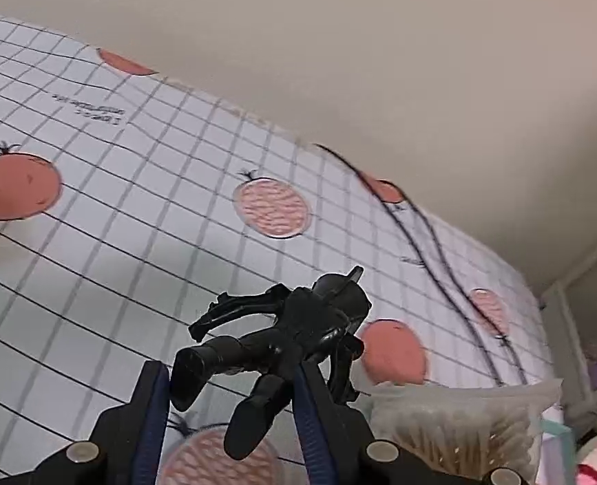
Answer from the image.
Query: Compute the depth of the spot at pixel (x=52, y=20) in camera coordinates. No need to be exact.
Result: Around 37 centimetres
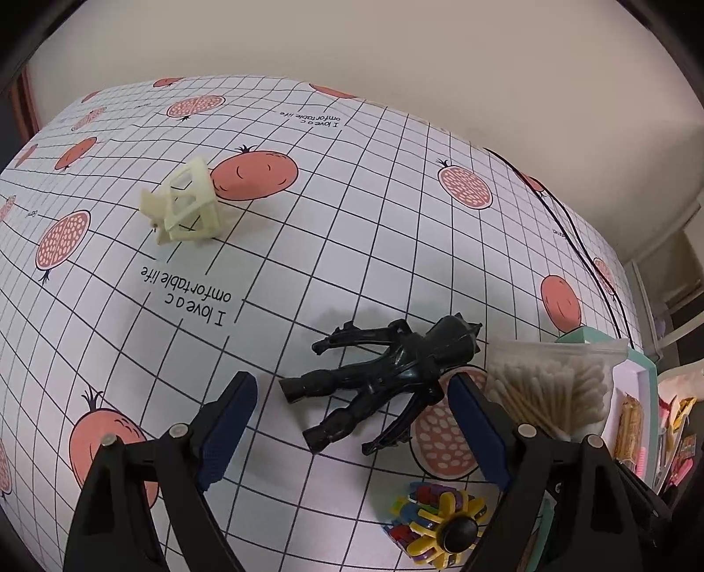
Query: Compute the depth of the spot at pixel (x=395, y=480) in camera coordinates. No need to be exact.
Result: Around 11 centimetres
